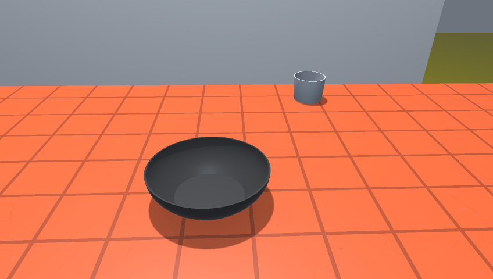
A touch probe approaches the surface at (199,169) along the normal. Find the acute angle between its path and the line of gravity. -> Roughly 38°.
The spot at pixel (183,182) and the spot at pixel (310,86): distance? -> Roughly 23 centimeters.
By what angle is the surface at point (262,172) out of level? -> Roughly 60°.
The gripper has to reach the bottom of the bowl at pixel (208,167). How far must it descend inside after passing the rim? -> Roughly 3 centimeters.
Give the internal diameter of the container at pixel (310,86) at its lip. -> Roughly 4 centimeters.
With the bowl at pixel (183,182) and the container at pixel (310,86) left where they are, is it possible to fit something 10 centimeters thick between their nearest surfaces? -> Yes.
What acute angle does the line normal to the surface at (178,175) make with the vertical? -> Roughly 40°.
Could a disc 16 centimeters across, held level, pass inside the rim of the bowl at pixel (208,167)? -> No.
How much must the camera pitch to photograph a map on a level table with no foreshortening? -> Roughly 60°.
